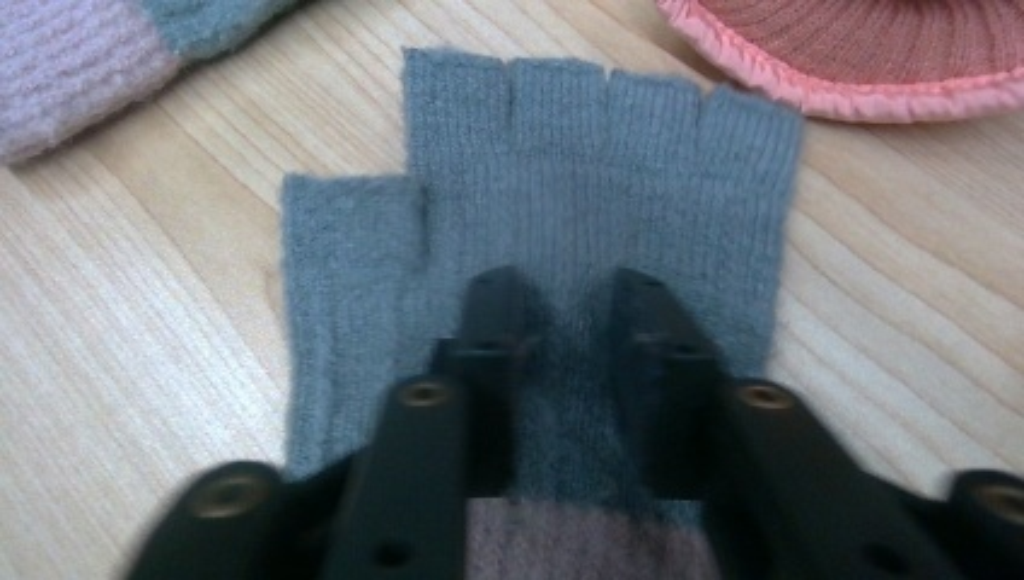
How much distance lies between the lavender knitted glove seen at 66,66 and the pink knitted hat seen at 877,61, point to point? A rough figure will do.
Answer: roughly 18 cm
